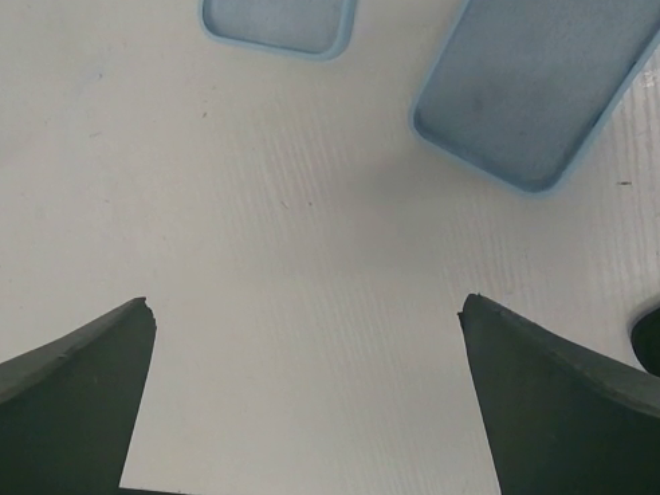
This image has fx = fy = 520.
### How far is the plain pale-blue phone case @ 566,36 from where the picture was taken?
Estimated at 21.7 centimetres.

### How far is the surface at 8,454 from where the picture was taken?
Estimated at 7.6 centimetres.

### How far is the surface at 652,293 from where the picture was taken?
Estimated at 23.6 centimetres.

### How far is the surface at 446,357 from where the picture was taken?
Estimated at 28.1 centimetres.

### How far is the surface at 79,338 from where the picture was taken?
Estimated at 10.7 centimetres.

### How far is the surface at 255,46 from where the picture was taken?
Estimated at 26.9 centimetres.

